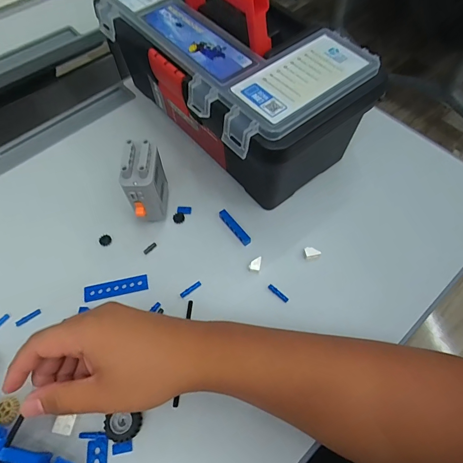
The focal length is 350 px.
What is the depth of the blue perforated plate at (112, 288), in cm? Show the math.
Endpoints: (83, 295), (148, 281)
True size ≈ 6.7 cm
Apparent size = √((148 - 83)² + (295 - 281)²) = 66 px
Distance = focal length · true size / apparent size = 350 · 6.7 / 66 = 35.5 cm
